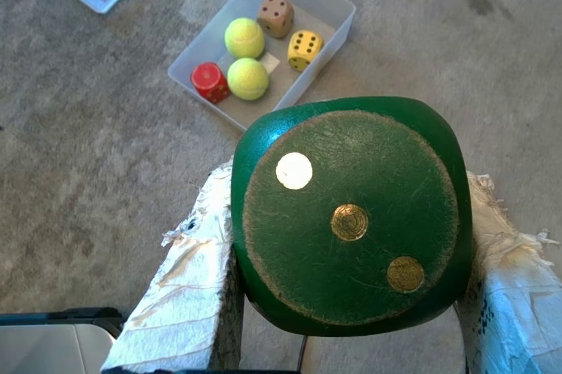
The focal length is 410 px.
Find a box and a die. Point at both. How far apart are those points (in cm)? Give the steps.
Box: at (325, 10), depth ≈ 67.9 cm
Die: at (274, 18), depth ≈ 66.4 cm
Offset in the image plane ≈ 8.7 cm
Depth offset = 67.9 - 66.4 = 1.5 cm
Total distance = sqrt(offset in the image plane^2 + depth offset^2) = sqrt(8.7^2 + 1.5^2) = 8.8 cm
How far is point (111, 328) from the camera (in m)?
0.387
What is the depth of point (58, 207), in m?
0.671
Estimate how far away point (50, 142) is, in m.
0.694
